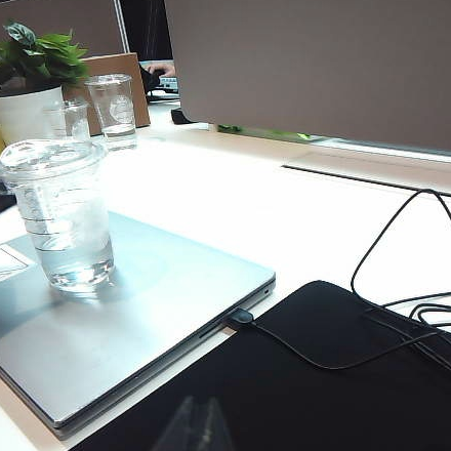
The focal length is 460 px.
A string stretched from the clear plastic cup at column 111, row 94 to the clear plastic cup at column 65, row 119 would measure 10.5 cm.
